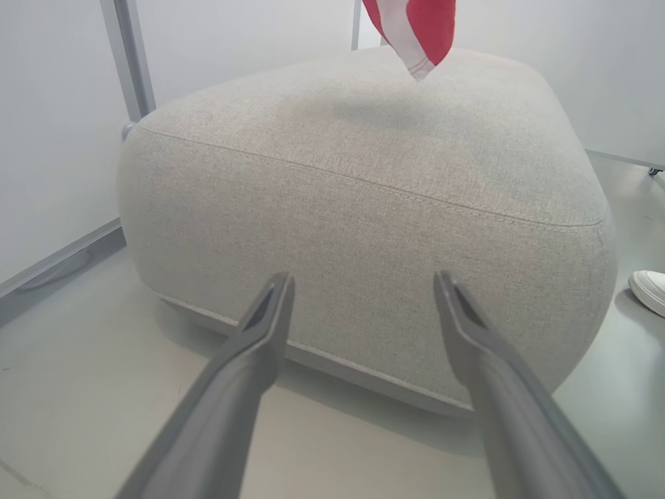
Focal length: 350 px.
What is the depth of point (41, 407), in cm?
43.9
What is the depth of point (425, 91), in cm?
45.1
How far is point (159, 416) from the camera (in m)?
0.451
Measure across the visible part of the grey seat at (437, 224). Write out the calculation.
Actual span ≈ 52.9 cm
Edges: (155, 291), (599, 187)
Apparent span = √((599 − 155)² + (291 − 187)²) = 456 px
